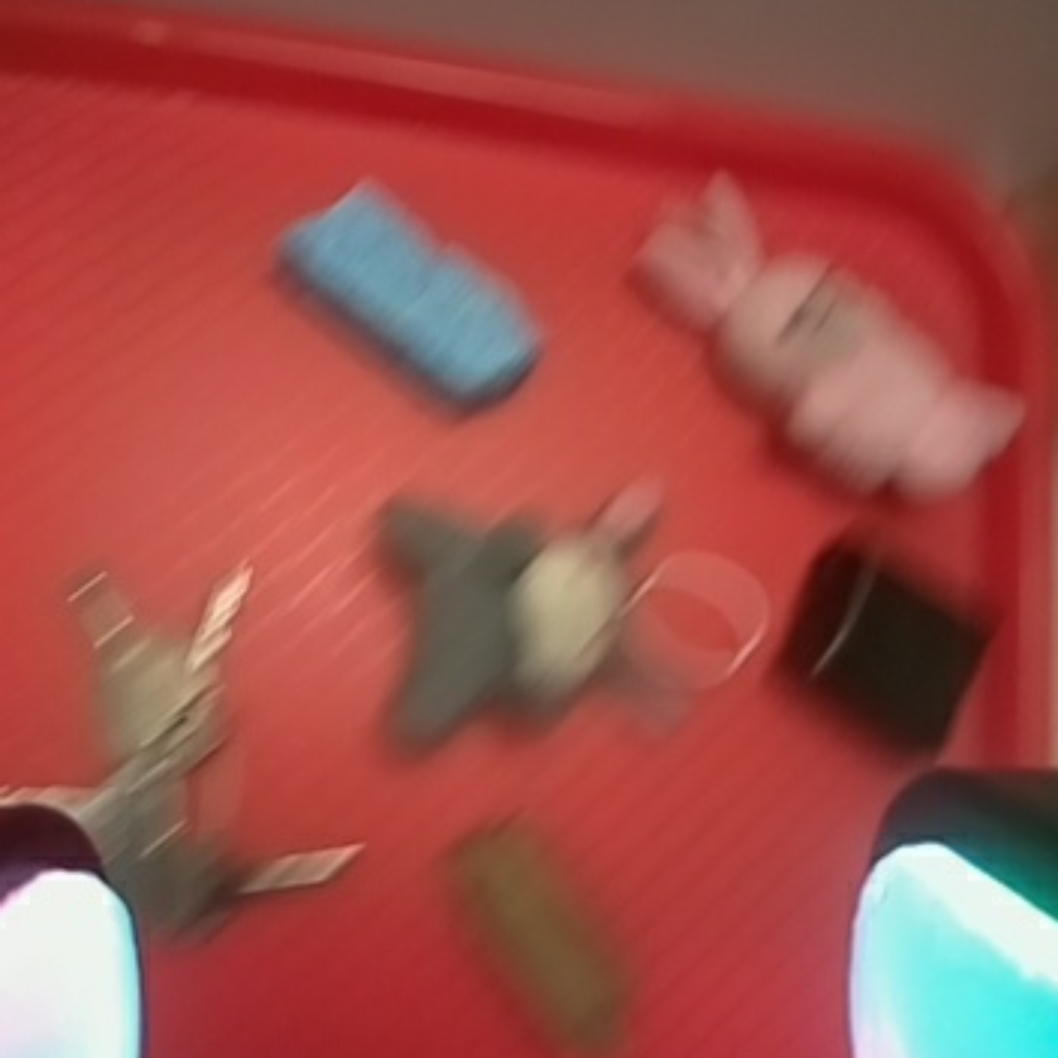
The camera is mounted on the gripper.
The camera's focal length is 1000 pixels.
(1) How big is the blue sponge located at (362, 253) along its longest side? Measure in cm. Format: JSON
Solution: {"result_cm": 7.1}
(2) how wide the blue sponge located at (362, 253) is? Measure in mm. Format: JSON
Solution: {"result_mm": 31}
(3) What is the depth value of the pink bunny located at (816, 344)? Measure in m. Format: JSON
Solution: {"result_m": 0.264}
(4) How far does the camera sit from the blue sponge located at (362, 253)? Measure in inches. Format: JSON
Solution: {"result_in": 10.5}
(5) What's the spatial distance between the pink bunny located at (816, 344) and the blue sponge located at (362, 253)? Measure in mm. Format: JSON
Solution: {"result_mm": 124}
